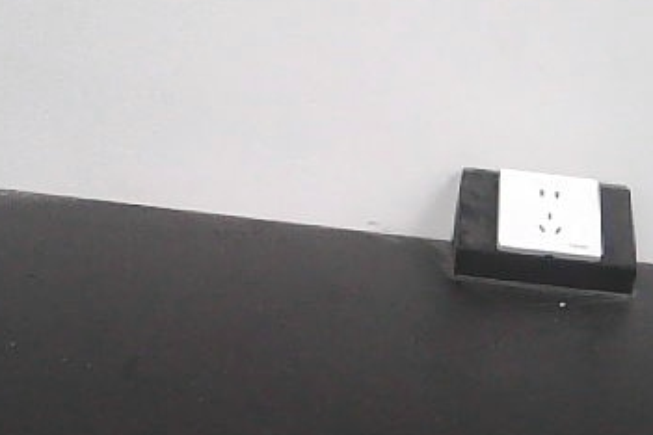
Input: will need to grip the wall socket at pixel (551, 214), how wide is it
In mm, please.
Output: Approx. 88 mm.
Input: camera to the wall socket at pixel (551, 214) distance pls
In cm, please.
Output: Approx. 75 cm.
